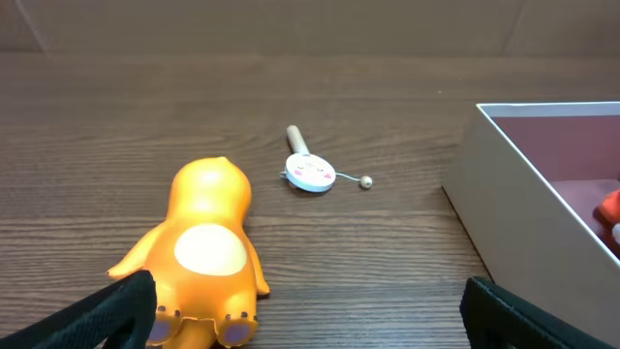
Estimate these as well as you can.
the orange toy at (197, 252) side relative to gripper (left/right): left
depth at the orange toy at (197, 252): 7 inches
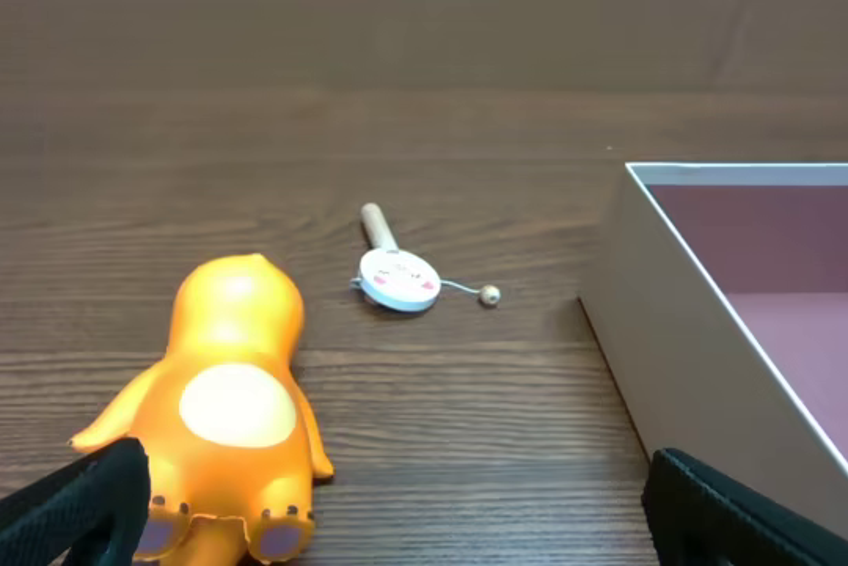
the orange toy side relative to gripper (left/right): left
depth at the orange toy: 7 inches
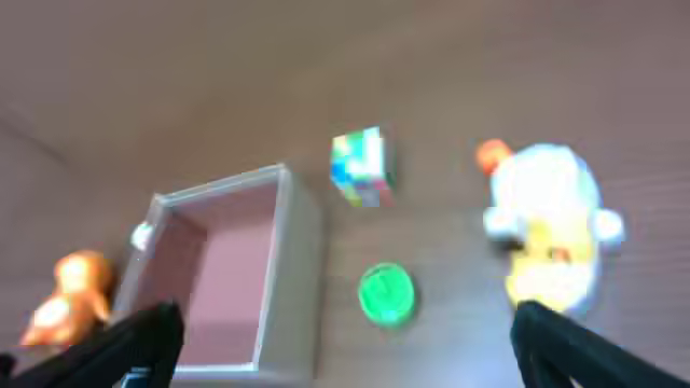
the small pastel puzzle cube side relative to gripper (left/right): right
depth at the small pastel puzzle cube: 15 inches
